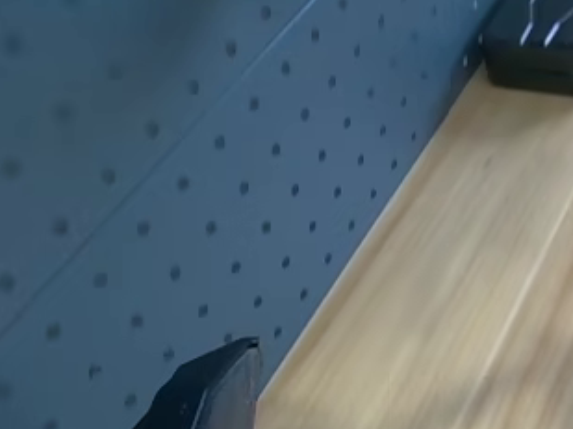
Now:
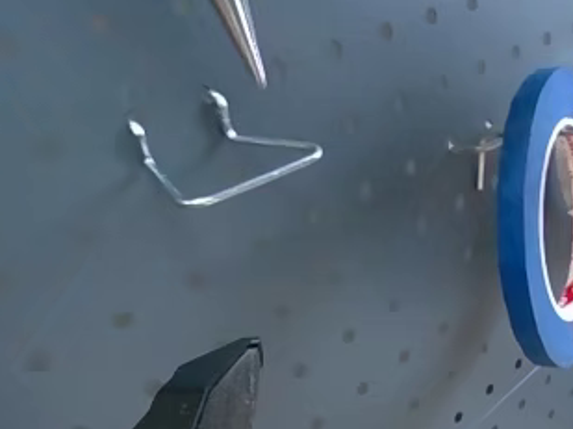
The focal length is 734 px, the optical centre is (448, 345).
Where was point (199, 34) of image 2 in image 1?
out of view
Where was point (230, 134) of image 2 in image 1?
out of view
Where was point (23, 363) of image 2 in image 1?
out of view
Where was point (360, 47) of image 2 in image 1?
out of view
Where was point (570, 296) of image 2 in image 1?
out of view
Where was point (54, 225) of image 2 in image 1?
out of view
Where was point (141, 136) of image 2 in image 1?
out of view
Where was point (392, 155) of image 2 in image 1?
out of view
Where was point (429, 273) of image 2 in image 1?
out of view
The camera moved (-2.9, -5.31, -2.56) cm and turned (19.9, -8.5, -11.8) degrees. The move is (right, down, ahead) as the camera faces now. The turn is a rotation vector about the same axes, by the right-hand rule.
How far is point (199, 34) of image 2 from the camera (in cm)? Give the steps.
Match in image 1: out of view, so can't triangulate
Depth by eye ≈ 19.9 cm
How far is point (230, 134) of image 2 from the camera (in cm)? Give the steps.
Match in image 1: out of view, so can't triangulate
Depth by eye ≈ 21.3 cm
